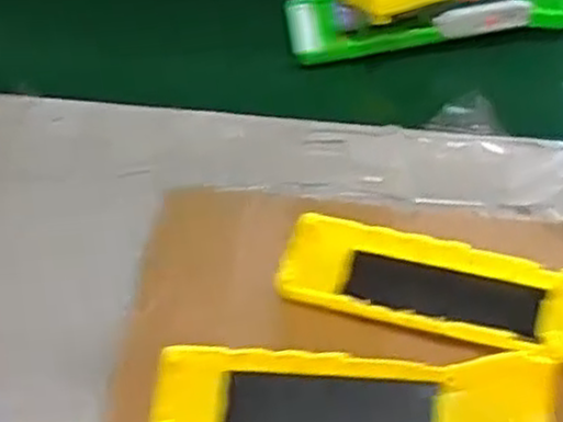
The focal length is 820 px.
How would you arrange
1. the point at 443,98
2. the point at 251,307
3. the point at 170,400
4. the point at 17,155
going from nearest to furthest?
the point at 170,400 < the point at 251,307 < the point at 17,155 < the point at 443,98

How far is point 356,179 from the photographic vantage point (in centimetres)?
41.4

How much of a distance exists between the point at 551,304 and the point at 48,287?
0.759 ft

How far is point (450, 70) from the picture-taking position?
49.7 centimetres

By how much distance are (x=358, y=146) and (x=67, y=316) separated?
6.53 inches

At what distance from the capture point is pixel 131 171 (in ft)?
1.397

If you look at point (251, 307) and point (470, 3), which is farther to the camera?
point (470, 3)

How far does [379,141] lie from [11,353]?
8.09 inches

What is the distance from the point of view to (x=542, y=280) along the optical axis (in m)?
0.359

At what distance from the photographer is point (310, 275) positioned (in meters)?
0.376

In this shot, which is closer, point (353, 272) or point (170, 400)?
point (170, 400)

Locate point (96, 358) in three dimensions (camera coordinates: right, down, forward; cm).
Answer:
(-8.4, 6.7, 37.3)

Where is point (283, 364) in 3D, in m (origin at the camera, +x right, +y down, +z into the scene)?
(0.001, 0.065, 0.345)

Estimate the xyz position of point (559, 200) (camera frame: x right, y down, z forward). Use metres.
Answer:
(0.138, -0.005, 0.408)

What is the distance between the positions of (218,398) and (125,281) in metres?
0.080

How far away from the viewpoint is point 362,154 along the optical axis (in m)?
0.420

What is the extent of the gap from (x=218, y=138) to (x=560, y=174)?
0.177 m

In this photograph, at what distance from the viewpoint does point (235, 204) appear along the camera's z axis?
415 mm

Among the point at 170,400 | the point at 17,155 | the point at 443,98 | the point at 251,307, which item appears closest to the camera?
the point at 170,400

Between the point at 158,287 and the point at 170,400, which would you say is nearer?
the point at 170,400

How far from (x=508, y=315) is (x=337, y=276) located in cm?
8.0

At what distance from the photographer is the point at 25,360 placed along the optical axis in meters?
0.373

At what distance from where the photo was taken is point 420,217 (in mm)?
401
